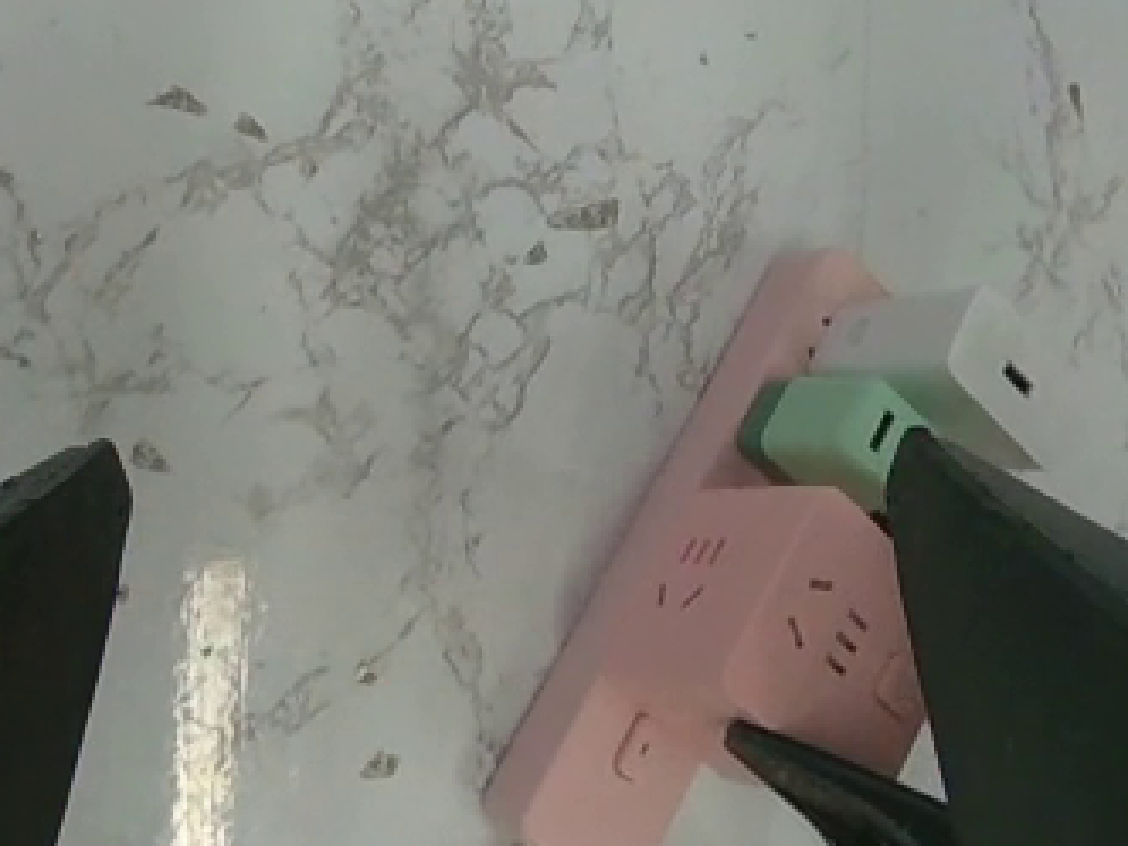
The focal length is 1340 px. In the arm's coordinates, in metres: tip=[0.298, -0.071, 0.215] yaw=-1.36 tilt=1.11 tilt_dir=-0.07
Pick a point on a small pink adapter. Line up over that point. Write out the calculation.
Small pink adapter: at (745, 603)
Where the gripper would land: (105, 500)
Error right in the picture ≈ 0.135 m
Error up in the picture ≈ -0.025 m
Picture right, in the arm's axes = (cos(yaw), sin(yaw)) = (cos(-1.36), sin(-1.36)) = (0.209, -0.978)
Picture up, in the arm's axes = (-sin(yaw), cos(yaw)) = (0.978, 0.209)
Move = error right · picture right + error up · picture up = 0.135 · (0.209, -0.978) + (-0.025) · (0.978, 0.209) = (0.004, -0.137) m
Target = tip + move = (0.298, -0.071) + (0.004, -0.137) = (0.302, -0.208) m
Length of the move = √(0.004² + (-0.137)²) = 0.137 m
Lined up before moving (within 0.02 m)? 0.137 ≥ 0.02, so no
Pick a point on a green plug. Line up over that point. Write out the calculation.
Green plug: at (827, 426)
Where the gripper would land: (105, 500)
Error right in the picture ≈ 0.184 m
Error up in the picture ≈ 0.021 m
Picture right, in the arm's axes = (cos(yaw), sin(yaw)) = (cos(-1.36), sin(-1.36)) = (0.209, -0.978)
Picture up, in the arm's axes = (-sin(yaw), cos(yaw)) = (0.978, 0.209)
Move = error right · picture right + error up · picture up = 0.184 · (0.209, -0.978) + 0.021 · (0.978, 0.209) = (0.059, -0.176) m
Target = tip + move = (0.298, -0.071) + (0.059, -0.176) = (0.357, -0.247) m
Length of the move = √(0.059² + (-0.176)²) = 0.186 m
Lined up before moving (within 0.02 m)? 0.186 ≥ 0.02, so no
